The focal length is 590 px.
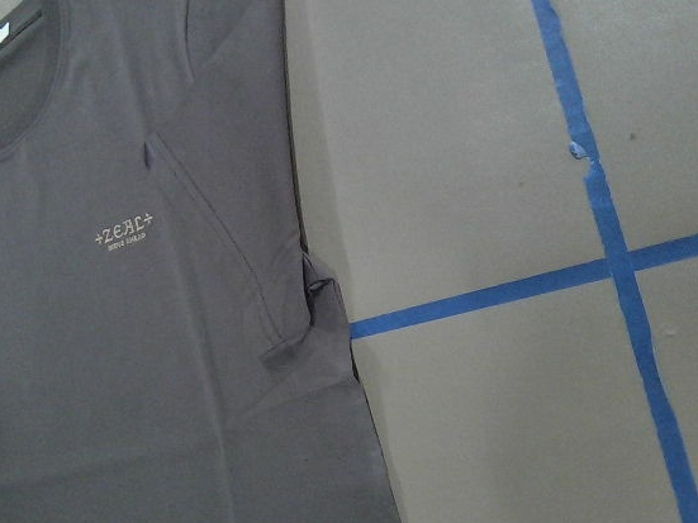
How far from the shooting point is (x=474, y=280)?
311mm

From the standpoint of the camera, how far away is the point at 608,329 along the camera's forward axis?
0.938ft

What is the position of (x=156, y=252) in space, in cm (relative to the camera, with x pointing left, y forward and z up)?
(13.0, 39.4, 0.6)

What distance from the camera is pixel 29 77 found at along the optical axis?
17.39 inches

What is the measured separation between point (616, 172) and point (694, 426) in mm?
124

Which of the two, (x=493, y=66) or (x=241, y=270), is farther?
(x=241, y=270)

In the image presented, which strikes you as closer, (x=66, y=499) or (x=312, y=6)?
(x=312, y=6)

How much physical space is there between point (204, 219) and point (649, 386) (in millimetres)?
270

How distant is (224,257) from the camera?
0.372 metres

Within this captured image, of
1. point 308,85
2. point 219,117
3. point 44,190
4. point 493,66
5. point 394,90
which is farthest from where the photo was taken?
point 44,190

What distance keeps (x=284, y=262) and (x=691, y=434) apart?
0.746 ft

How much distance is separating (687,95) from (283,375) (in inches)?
10.13

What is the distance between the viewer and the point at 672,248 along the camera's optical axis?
0.276 meters

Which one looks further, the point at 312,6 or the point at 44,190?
the point at 44,190

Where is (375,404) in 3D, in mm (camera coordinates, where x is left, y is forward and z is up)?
(-15, 333, -82)

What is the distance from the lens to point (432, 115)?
320 mm

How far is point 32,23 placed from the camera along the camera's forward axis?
441 mm

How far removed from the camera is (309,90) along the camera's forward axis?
34.9cm

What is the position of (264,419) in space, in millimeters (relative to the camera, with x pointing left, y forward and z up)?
(52, 359, -98)

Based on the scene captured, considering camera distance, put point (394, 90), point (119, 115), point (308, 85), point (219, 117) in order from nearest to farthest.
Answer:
1. point (394, 90)
2. point (308, 85)
3. point (219, 117)
4. point (119, 115)

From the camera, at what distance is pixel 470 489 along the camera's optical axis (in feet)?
1.023

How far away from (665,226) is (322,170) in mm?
182

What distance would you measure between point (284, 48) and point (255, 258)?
129mm
